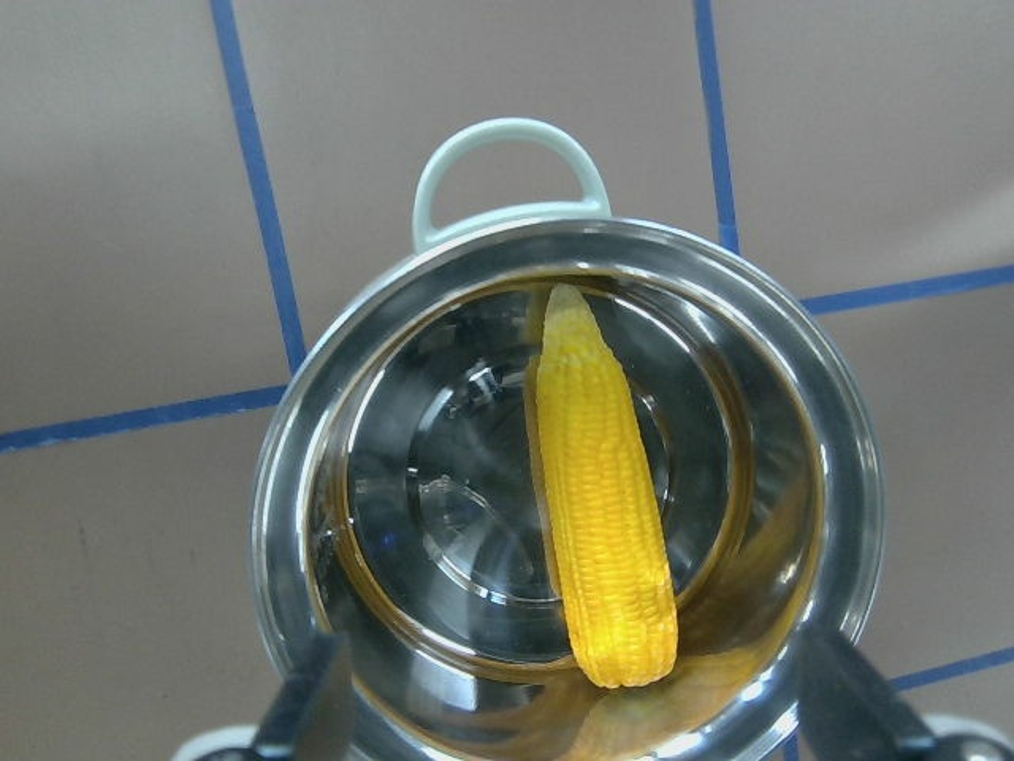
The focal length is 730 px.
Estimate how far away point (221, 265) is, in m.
0.368
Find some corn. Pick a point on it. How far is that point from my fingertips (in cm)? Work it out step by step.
Where the fingertips would meet: pixel (568, 646), depth ≈ 16.0 cm
Corn: pixel (613, 579), depth ≈ 31.2 cm
Forward = object depth − fingertip depth = 31.2 − 16.0 = 15.2 cm
Right of the fingertips ≈ 3.1 cm
Down from the fingertips ≈ 2.7 cm
Distance = √(forward² + right² + down²) = √(15.2² + 3.1² + 2.7²) = 15.7 cm
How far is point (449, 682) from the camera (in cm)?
33.7
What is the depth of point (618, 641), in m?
0.316
